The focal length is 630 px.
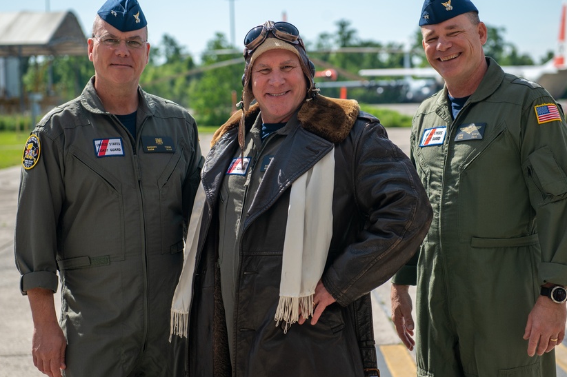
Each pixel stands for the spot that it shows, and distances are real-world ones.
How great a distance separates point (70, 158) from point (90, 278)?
539mm

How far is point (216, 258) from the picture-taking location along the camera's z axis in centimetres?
260

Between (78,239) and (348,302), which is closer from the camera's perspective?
(348,302)

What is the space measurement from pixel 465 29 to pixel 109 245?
1.89m

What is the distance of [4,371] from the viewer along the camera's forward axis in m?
4.56

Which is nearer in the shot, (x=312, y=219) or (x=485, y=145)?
(x=312, y=219)

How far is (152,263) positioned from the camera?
2845 mm

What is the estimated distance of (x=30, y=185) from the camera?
2685 mm

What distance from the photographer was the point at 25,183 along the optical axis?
270cm

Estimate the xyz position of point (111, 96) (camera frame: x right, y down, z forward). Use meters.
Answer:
(-0.81, -0.43, 2.96)

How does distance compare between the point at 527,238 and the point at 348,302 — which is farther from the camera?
the point at 527,238

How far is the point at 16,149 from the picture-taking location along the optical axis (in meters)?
25.4

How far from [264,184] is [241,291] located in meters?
0.42

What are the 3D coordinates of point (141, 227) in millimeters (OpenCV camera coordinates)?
(-638, 173, 2819)

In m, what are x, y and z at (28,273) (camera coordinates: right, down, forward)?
(-1.07, 0.36, 2.65)

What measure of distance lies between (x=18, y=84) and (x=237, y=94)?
34.5 meters

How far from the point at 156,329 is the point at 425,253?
50.6 inches

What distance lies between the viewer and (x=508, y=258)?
8.82ft

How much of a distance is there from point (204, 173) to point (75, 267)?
723 millimetres

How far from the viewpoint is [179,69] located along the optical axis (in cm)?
7342

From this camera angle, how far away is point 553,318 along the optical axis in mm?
2530
